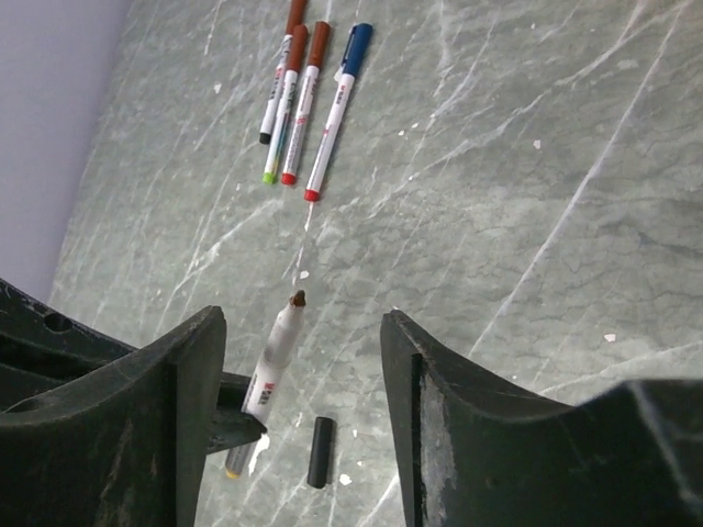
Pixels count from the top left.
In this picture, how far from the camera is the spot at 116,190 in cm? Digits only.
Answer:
59.7
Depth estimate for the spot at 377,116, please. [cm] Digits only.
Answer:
34.2
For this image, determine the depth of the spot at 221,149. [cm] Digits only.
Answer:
46.0
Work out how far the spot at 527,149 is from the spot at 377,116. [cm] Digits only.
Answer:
11.6
